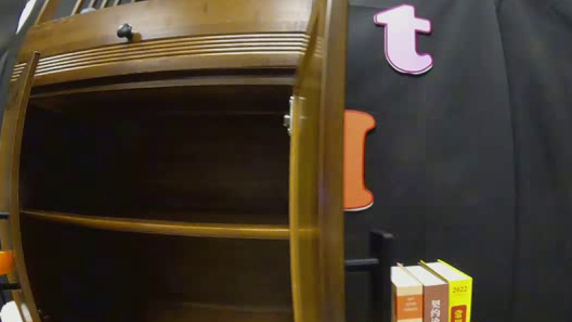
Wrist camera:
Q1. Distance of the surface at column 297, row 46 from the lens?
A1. 465 millimeters

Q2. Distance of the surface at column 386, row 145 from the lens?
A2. 1025 millimeters

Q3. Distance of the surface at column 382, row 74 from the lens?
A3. 1054 millimeters

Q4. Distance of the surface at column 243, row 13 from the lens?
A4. 484 millimeters

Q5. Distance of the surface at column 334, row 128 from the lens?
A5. 166 millimeters

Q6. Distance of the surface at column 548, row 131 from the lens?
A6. 855 millimeters

